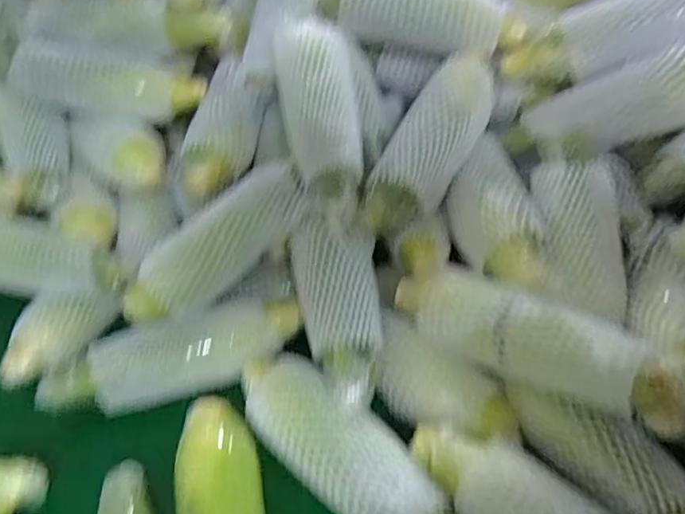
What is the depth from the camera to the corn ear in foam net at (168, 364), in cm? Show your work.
Edge pixels: (35, 398), (301, 321)
Physical size across the view ~ 27.1 cm
Size in the image = sqrt((301 - 35)**2 + (398 - 321)**2) = 277 px
Focal length ~ 540 px
Distance = focal length * physical size / size in the image = 540 * 27.1 / 277 = 52.8 cm
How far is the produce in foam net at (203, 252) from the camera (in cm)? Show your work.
Edge pixels: (125, 318), (296, 181)
Physical size across the view ~ 21.7 cm
Size in the image = sqrt((296 - 125)**2 + (318 - 181)**2) = 219 px
Distance = focal length * physical size / size in the image = 540 * 21.7 / 219 = 53.5 cm
